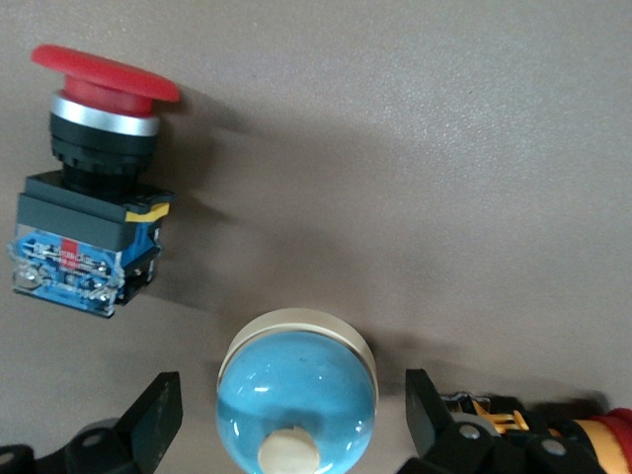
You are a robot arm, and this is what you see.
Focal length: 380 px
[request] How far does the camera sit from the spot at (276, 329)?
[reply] 14.0 cm, roughly.
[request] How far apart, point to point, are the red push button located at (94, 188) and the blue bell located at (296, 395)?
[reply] It's about 9.1 cm.
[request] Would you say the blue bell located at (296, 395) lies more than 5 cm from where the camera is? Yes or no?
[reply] yes
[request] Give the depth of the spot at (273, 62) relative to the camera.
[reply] Looks like 12.8 cm.
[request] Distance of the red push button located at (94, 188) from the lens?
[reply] Depth: 11.6 cm.
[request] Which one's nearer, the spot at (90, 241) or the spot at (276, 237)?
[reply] The spot at (90, 241) is the nearer one.
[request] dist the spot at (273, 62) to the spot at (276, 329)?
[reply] I get 9.3 cm.
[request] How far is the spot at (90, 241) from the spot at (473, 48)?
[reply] Around 13.6 cm, point to point.
